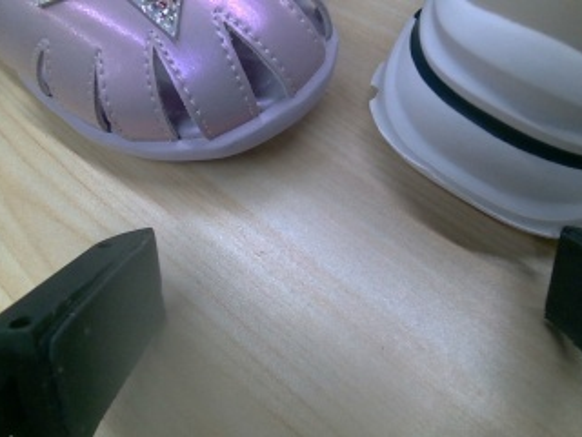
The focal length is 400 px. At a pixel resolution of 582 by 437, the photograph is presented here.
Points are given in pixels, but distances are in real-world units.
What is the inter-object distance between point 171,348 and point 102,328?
0.116 ft

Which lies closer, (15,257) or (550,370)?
(550,370)

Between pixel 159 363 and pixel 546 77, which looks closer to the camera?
pixel 546 77

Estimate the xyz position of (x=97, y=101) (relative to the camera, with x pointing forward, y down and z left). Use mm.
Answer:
(101, -29, 48)

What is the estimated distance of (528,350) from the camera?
89mm

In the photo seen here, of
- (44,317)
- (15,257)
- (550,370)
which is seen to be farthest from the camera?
(15,257)

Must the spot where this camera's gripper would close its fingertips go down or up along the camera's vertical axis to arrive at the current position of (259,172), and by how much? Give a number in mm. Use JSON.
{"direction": "up", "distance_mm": 20}

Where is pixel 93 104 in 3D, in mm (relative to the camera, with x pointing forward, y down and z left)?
(101, -28, 48)

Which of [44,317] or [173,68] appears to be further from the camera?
[173,68]

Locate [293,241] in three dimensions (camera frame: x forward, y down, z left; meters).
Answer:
(0.106, 0.006, -0.001)

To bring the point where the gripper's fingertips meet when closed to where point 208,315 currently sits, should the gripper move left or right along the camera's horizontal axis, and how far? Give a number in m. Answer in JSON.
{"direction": "left", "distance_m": 0.037}

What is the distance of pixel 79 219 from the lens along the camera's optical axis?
113mm

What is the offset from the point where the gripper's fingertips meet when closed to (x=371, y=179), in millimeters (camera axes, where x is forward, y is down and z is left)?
(1, -18, -7)

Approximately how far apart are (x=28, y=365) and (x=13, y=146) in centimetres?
9.9

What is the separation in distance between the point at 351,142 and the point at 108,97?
2.60 inches

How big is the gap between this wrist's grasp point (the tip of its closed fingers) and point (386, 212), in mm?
13

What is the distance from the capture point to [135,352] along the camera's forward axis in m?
0.075

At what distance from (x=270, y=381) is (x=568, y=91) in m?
0.086

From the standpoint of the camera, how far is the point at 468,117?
0.270 ft

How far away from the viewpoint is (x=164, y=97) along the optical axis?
0.100 metres

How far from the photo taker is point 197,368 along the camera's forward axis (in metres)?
0.093

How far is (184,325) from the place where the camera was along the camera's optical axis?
98mm

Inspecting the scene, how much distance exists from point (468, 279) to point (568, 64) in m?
0.053

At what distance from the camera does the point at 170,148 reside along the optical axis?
0.105 m

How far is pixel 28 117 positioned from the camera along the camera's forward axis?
5.17 inches

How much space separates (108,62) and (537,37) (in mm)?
92

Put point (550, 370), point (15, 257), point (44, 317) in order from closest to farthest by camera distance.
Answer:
point (44, 317) → point (550, 370) → point (15, 257)
